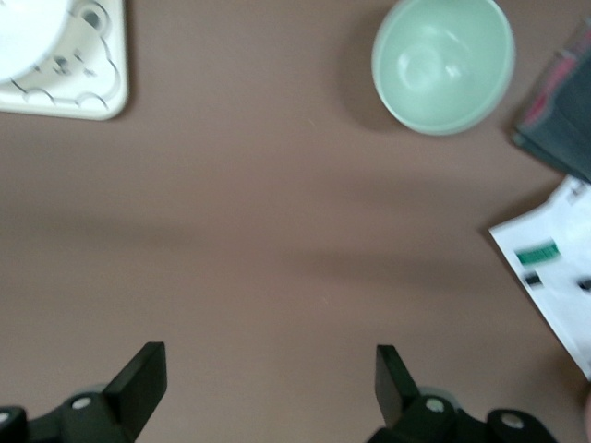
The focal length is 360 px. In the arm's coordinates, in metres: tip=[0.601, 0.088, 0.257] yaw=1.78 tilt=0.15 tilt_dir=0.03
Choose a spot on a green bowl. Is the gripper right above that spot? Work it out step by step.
Green bowl: at (444, 54)
Where the gripper would land: (292, 214)
Offset right in the picture ~ 0.155 m
Offset up in the picture ~ 0.166 m
Picture right, in the arm's axes = (cos(yaw), sin(yaw)) = (cos(1.78), sin(1.78)) = (-0.208, 0.978)
Picture up, in the arm's axes = (-sin(yaw), cos(yaw)) = (-0.978, -0.208)
Move = offset right * picture right + offset up * picture up = 0.155 * (-0.208, 0.978) + 0.166 * (-0.978, -0.208) = (-0.195, 0.117) m
Target = tip + move = (0.601, 0.088) + (-0.195, 0.117) = (0.406, 0.205) m
Distance to move = sqrt((-0.195)**2 + 0.117**2) = 0.227 m
Lined up (within 0.02 m)? 0.227 >= 0.02, so no
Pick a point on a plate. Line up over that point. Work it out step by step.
Plate: at (31, 23)
Where the gripper would land: (292, 214)
Offset right in the picture ~ -0.258 m
Offset up in the picture ~ 0.203 m
Picture right, in the arm's axes = (cos(yaw), sin(yaw)) = (cos(1.78), sin(1.78)) = (-0.208, 0.978)
Picture up, in the arm's axes = (-sin(yaw), cos(yaw)) = (-0.978, -0.208)
Move = offset right * picture right + offset up * picture up = -0.258 * (-0.208, 0.978) + 0.203 * (-0.978, -0.208) = (-0.145, -0.295) m
Target = tip + move = (0.601, 0.088) + (-0.145, -0.295) = (0.456, -0.207) m
Distance to move = sqrt((-0.145)**2 + (-0.295)**2) = 0.329 m
Lined up before moving (within 0.02 m)? 0.329 >= 0.02, so no
